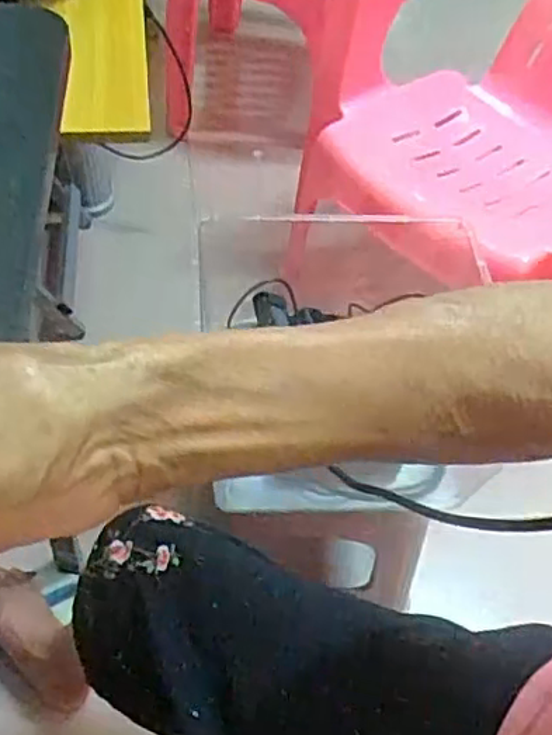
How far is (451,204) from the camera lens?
1.148 m

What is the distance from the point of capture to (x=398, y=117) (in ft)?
3.910

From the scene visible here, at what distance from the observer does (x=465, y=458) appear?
0.313 m

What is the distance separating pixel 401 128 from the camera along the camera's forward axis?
1197 mm

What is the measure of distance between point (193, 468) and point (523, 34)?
1.182 metres

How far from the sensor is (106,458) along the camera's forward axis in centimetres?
22.0

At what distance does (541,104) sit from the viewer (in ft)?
4.078

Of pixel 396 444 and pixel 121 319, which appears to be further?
pixel 121 319

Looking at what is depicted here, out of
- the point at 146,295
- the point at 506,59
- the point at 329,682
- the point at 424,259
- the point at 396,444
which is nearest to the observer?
the point at 396,444

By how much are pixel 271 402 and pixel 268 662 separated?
0.979 feet

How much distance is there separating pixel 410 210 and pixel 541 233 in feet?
0.602

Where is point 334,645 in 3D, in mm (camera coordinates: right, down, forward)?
(38, 178, 497)

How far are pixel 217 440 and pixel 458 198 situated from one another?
3.234 ft

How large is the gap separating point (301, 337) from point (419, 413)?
5.5 cm

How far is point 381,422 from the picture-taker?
27.9 cm

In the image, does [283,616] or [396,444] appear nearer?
[396,444]

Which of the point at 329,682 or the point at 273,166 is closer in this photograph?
the point at 329,682

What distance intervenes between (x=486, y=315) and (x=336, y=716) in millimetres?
300

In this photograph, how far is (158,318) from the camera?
63.16 inches

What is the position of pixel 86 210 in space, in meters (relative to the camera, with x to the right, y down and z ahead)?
(-0.356, -0.294, 1.452)

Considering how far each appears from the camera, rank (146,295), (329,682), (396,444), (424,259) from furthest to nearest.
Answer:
(146,295)
(424,259)
(329,682)
(396,444)

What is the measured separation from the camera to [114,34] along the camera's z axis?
1.138 m

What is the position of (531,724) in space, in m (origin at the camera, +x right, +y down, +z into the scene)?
(0.134, 0.187, 0.412)
